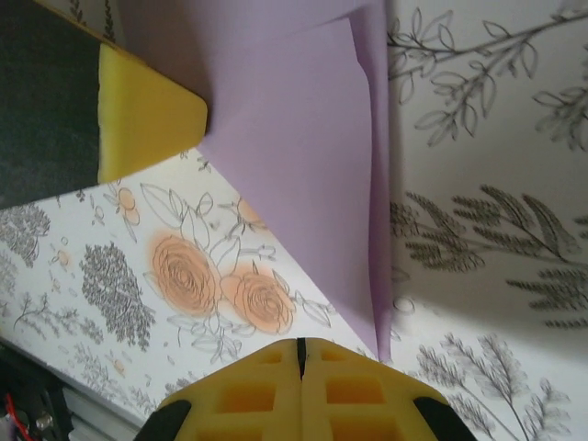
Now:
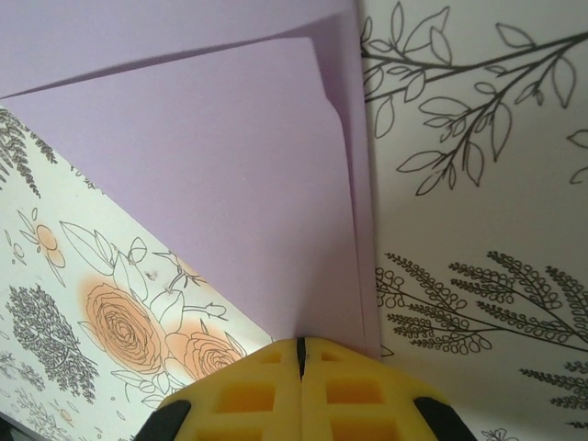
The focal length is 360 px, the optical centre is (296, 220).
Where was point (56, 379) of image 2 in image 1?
[115, 331]
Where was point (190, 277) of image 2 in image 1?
[247, 224]
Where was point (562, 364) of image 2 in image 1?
[536, 272]
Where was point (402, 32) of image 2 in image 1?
[420, 28]
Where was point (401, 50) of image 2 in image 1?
[418, 40]
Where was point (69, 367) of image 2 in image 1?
[129, 317]
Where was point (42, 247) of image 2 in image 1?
[121, 208]
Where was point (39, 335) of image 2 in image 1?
[105, 290]
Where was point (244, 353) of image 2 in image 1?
[288, 288]
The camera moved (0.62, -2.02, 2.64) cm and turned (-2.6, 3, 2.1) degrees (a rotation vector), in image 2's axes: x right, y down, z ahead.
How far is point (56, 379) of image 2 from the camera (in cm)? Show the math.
Match in image 1: (115, 331)
Lens distortion: small
Without the rotation = (115, 331) rotated by (2.6, -3, -2.1) degrees = (97, 323)
Shift in y = 323 - 379 = -56 px
Pixels from centre = 323 - 220 = 103 px
Depth = (focal length * move down - pixels from centre * move ahead) / shift = (360 * (-2.02) - 103 * 2.64) / (-56) = (-727.2 - 271.92) / (-56) = -999.12 / (-56) = 17.8 cm
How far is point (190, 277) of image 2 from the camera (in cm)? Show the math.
Match in image 1: (247, 224)
Lens distortion: small
Without the rotation = (247, 224) rotated by (2.6, -3, -2.1) degrees = (228, 210)
Shift in y = 210 - 277 = -67 px
Pixels from centre = 210 - 220 = -10 px
Depth = (focal length * move down - pixels from centre * move ahead) / shift = (360 * (-2.02) - (-10) * 2.64) / (-67) = (-727.2 - (-26.4)) / (-67) = -700.8 / (-67) = 10.5 cm
